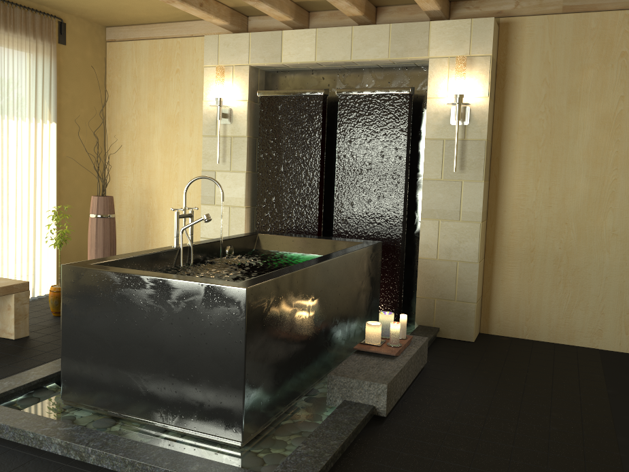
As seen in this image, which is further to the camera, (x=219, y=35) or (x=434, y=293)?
(x=219, y=35)

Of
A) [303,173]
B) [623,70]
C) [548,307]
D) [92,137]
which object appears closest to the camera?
[623,70]

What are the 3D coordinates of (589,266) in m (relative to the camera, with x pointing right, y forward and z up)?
(2.08, 4.60, -0.23)

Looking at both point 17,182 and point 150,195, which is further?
point 150,195

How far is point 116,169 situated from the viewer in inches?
245

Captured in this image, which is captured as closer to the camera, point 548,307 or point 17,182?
point 548,307

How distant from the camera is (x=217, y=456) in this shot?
104 inches

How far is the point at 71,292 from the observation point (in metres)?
3.02

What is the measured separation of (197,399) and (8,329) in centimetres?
219

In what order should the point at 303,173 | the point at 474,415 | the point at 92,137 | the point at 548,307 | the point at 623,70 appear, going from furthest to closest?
the point at 92,137, the point at 303,173, the point at 548,307, the point at 623,70, the point at 474,415

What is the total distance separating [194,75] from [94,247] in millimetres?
1894

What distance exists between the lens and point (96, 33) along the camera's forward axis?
599cm

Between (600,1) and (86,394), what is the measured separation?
4323mm

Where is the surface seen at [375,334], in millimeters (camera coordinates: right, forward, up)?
(368, 3645, -590)

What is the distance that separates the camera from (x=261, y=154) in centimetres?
522

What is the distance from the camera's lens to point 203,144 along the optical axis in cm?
542

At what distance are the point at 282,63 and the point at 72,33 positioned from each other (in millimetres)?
2207

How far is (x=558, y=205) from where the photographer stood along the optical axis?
4645 millimetres

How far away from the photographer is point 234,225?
5.37m

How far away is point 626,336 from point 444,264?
143cm

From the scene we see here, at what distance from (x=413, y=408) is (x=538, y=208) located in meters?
2.17

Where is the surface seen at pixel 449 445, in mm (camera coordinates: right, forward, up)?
(638, 2876, -988)

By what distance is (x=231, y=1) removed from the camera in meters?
5.01
